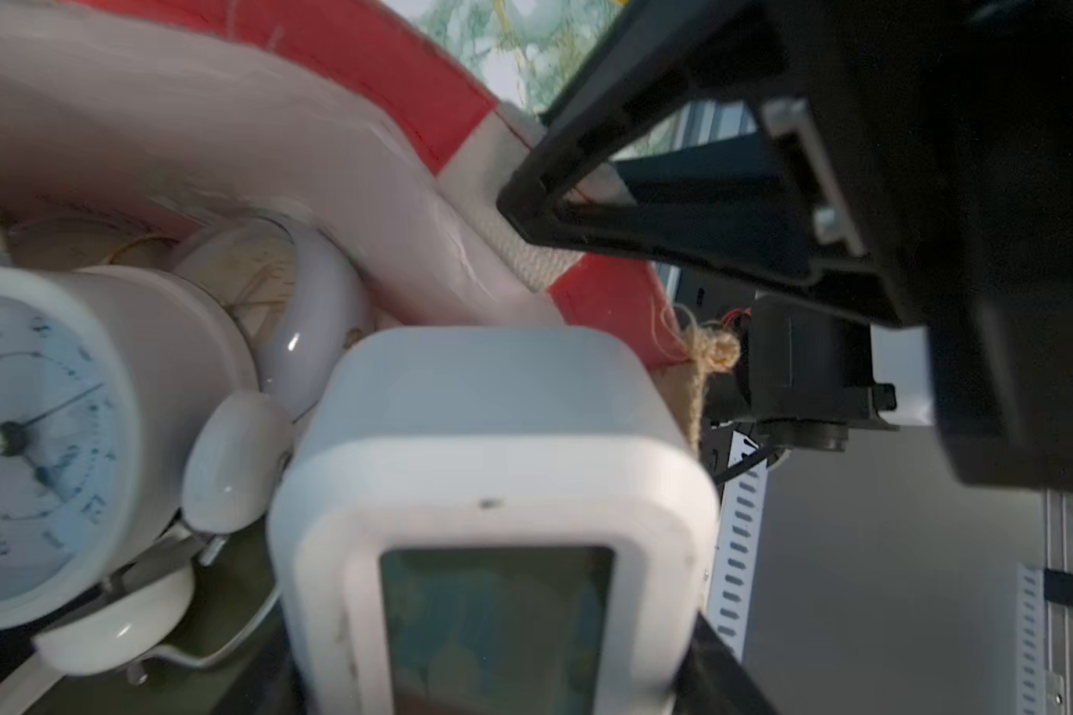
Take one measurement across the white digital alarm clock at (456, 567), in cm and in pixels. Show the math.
True size ≈ 5.3 cm
Edge pixels: (274, 567), (709, 567)
Size in the image = 709 - 274 = 435 px
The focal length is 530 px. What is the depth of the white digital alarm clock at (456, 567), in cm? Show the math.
Distance = focal length · true size / size in the image = 530 · 5.3 / 435 = 6.5 cm
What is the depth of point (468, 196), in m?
0.136
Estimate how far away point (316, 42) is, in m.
0.122
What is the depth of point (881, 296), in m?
0.089
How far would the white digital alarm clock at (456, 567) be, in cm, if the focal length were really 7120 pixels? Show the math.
Distance = focal length · true size / size in the image = 7120 · 5.3 / 435 = 86.7 cm
